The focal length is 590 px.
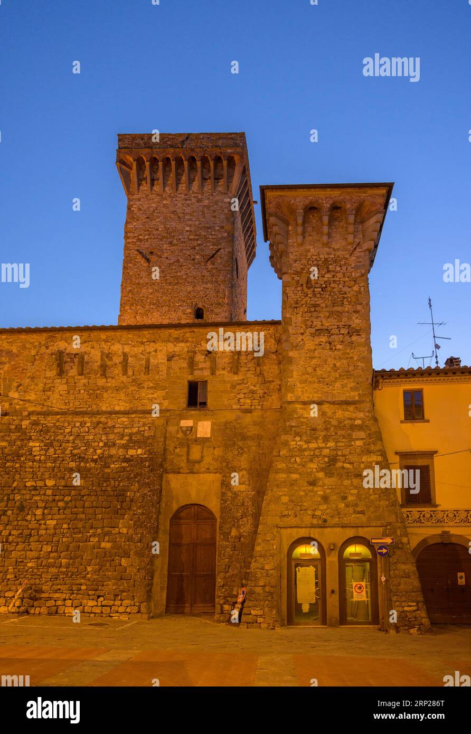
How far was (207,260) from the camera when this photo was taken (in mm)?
28547

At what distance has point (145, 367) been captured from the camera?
19.4 metres

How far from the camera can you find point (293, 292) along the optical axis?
61.5 ft

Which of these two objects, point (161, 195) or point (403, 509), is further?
point (161, 195)

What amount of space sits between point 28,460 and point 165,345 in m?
5.66

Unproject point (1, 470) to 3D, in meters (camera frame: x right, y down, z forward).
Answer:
(-7.44, 3.28, 18.80)

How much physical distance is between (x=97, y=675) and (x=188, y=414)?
9.58 metres

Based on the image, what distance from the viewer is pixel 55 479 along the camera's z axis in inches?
723

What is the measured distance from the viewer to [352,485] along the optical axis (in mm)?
16703

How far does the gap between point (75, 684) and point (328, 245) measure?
47.2 ft

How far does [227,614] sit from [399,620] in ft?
14.8

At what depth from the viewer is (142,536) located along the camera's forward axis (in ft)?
56.8

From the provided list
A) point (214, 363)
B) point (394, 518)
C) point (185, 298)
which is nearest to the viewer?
point (394, 518)

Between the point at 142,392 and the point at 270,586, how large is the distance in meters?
7.27

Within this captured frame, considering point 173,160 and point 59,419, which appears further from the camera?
point 173,160

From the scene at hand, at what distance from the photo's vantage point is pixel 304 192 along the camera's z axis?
19031 millimetres

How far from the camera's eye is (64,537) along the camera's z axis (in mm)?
17594

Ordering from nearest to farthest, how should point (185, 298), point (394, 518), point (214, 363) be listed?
point (394, 518), point (214, 363), point (185, 298)

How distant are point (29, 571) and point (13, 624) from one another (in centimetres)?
219

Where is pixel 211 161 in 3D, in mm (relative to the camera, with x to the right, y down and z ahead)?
(-1186, -10157, 29219)

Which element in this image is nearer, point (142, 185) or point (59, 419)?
point (59, 419)

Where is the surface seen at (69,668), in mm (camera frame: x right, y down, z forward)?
(-2919, 5304, 10398)
